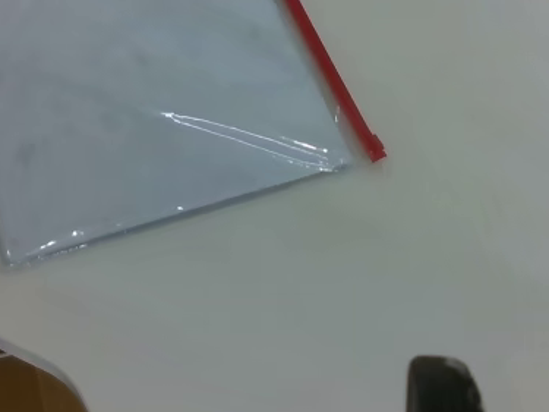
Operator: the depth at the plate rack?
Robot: Not in view
